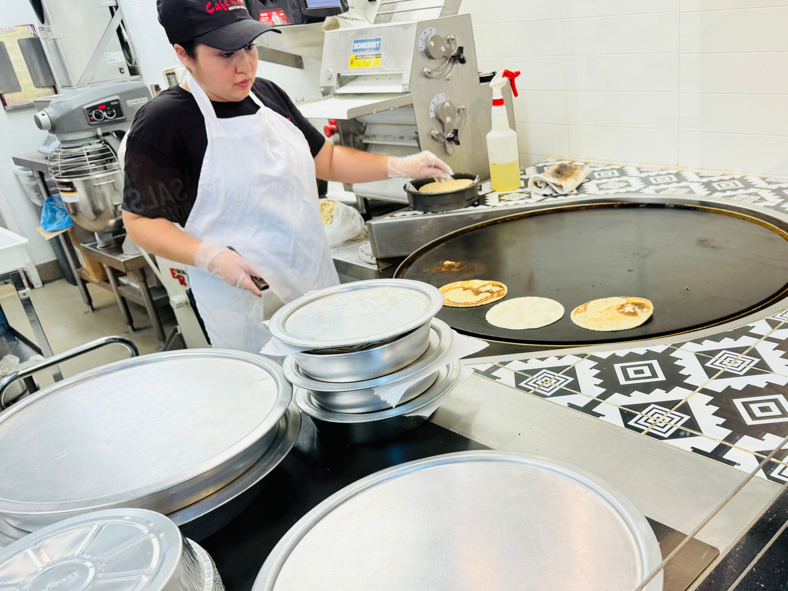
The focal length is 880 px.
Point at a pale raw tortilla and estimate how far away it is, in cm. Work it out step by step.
Position in the image: (525, 313)
Opposite edges: (484, 316), (562, 309)
Apparent span = √((562 - 484)² + (316 - 309)²) = 78 px
Actual span ≈ 15.1 cm
Depth = focal length × actual span / apparent span = 880 × 15.1 / 78 = 170.4 cm
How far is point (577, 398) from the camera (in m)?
1.38
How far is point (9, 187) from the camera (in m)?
4.33
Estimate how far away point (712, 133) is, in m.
2.22
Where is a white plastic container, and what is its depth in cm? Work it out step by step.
Position in the image: (502, 138)
Opposite edges: (501, 71), (504, 191)
Apparent span = √((504 - 501)² + (191 - 71)²) = 120 px
Actual span ≈ 31.9 cm
Depth = focal length × actual span / apparent span = 880 × 31.9 / 120 = 233.9 cm
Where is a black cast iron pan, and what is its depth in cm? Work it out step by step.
Position in the image: (442, 197)
Opposite edges: (407, 198), (478, 192)
Apparent span = √((478 - 407)² + (198 - 192)²) = 71 px
Actual span ≈ 18.1 cm
Depth = focal length × actual span / apparent span = 880 × 18.1 / 71 = 224.3 cm
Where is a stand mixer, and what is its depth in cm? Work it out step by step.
Position in the image: (91, 149)
Opposite edges: (93, 86), (99, 246)
Apparent span = √((99 - 93)² + (246 - 86)²) = 160 px
Actual span ≈ 60.9 cm
Depth = focal length × actual span / apparent span = 880 × 60.9 / 160 = 334.9 cm
